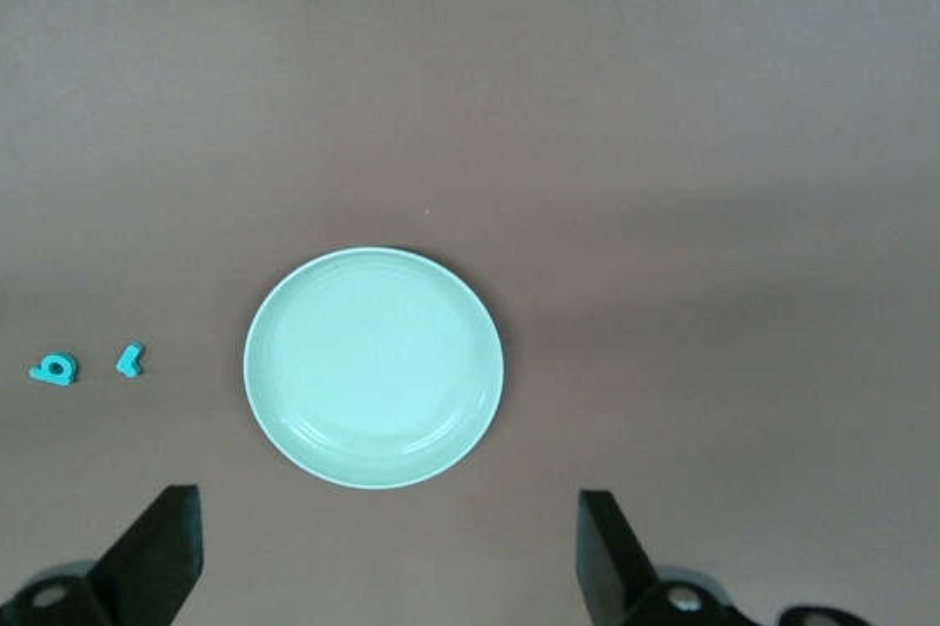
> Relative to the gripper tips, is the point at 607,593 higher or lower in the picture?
lower
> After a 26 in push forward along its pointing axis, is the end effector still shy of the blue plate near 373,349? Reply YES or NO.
NO
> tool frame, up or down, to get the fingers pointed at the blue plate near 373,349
down
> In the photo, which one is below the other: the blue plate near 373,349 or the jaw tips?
the jaw tips
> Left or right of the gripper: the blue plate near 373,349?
left
